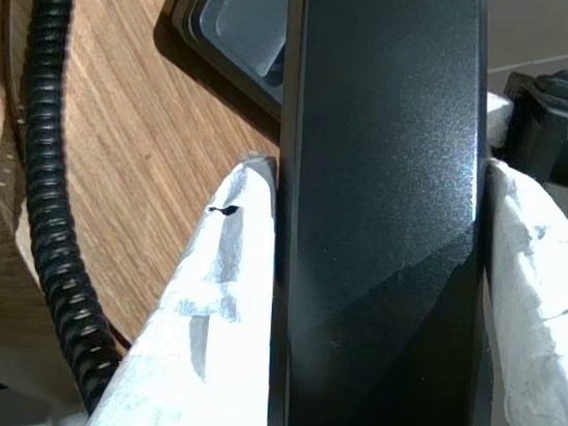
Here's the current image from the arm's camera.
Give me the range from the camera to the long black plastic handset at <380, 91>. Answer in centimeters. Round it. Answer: roughly 10 centimeters
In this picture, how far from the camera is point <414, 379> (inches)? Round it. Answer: roughly 4 inches
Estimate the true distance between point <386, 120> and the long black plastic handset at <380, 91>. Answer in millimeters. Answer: roughly 5 millimeters
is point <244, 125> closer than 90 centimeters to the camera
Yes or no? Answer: yes
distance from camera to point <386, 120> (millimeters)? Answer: roughly 100 millimeters
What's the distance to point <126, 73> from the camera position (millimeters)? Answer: roughly 321 millimeters
